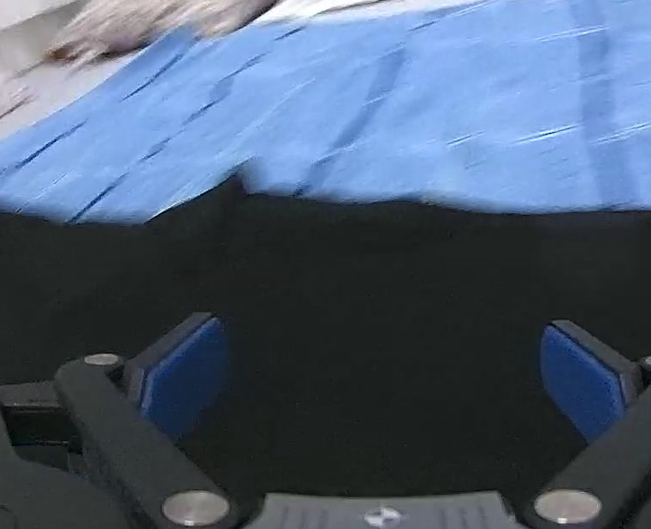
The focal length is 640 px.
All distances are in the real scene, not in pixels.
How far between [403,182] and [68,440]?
34.3 cm

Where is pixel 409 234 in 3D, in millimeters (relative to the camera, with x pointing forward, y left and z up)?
(327, -43, 16)

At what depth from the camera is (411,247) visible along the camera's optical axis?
322 millimetres

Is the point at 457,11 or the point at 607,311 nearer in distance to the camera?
the point at 607,311

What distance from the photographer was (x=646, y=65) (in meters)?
0.467

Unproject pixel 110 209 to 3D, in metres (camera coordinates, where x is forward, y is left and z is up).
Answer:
(0.511, 0.179, 0.042)

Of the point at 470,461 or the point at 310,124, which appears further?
the point at 310,124

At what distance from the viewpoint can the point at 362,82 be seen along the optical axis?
603 mm

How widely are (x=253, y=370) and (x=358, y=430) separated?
0.063 m

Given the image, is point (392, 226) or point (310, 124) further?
point (310, 124)

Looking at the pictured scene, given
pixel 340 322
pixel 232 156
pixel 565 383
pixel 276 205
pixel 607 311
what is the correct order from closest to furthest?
pixel 565 383 < pixel 607 311 < pixel 340 322 < pixel 276 205 < pixel 232 156

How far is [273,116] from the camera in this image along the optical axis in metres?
0.594

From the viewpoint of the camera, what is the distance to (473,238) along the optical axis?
320 millimetres

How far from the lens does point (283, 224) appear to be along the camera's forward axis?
1.135ft

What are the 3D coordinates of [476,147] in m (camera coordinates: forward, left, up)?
(0.424, -0.103, 0.079)

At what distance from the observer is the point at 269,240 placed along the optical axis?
0.343m

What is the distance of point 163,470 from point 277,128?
513 mm

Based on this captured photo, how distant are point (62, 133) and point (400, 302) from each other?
0.618m

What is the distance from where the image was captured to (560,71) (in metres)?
0.497

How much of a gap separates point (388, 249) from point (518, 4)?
47.9 centimetres

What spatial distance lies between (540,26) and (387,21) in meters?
0.249

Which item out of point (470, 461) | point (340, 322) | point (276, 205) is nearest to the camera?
point (470, 461)

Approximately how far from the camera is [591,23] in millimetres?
562
